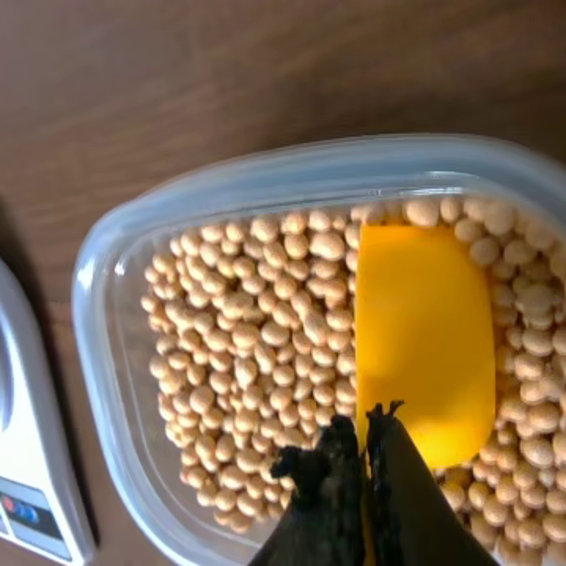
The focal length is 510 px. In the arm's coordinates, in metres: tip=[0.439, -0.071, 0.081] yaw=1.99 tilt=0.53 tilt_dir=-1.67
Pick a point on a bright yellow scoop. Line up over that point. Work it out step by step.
Bright yellow scoop: pixel (422, 308)
Spot straight below the gripper: (394, 419)
Error right in the picture ≈ 0.003 m
Error up in the picture ≈ 0.025 m
Picture right, in the arm's axes = (cos(yaw), sin(yaw)) = (cos(1.99), sin(1.99)) = (-0.407, 0.913)
Picture up, in the arm's axes = (-sin(yaw), cos(yaw)) = (-0.913, -0.407)
Move = error right * picture right + error up * picture up = 0.003 * (-0.407, 0.913) + 0.025 * (-0.913, -0.407) = (-0.024, -0.007) m
Goal = tip + move = (0.439, -0.071) + (-0.024, -0.007) = (0.415, -0.078) m
Distance to move = sqrt((-0.024)^2 + (-0.007)^2) = 0.025 m
Lined up already (within 0.02 m)? 0.025 >= 0.02, so no
